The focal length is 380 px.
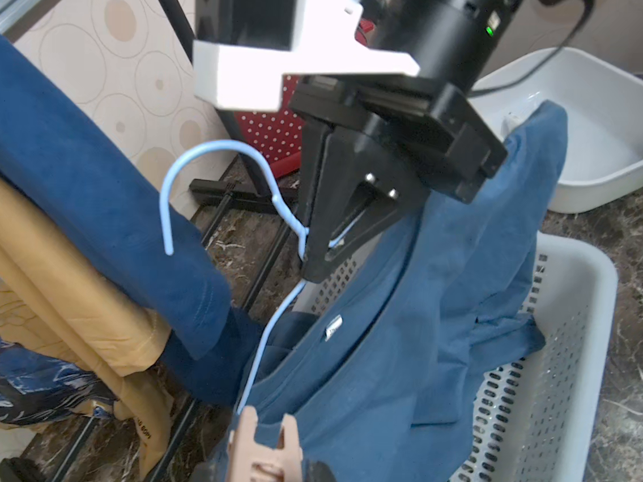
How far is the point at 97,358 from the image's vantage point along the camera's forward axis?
0.936ft

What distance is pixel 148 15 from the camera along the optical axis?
25.56 inches

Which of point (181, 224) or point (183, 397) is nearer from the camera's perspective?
point (181, 224)

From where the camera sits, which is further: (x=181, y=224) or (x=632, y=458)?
(x=632, y=458)

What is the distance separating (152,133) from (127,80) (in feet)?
0.308

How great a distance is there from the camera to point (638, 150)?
55.4cm

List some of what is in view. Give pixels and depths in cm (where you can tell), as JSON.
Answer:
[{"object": "hanger", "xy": [209, 146]}, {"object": "tan clothespin", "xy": [252, 444]}, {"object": "blue shirt", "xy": [370, 373], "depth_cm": 26.4}]

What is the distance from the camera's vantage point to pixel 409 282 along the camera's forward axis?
26.3cm

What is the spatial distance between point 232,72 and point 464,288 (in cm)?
26.4

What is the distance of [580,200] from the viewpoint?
0.500 m

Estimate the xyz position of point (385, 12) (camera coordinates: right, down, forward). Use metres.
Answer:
(0.028, -0.101, 0.195)

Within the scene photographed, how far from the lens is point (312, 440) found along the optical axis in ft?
0.829

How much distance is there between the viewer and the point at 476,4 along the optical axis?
182 millimetres

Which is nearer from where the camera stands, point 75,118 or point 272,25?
point 272,25

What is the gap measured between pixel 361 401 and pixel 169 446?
0.321 meters

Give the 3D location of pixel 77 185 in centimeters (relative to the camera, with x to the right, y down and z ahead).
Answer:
(-12.0, -2.6, 17.1)

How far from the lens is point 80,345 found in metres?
0.269

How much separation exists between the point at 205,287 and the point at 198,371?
0.629ft
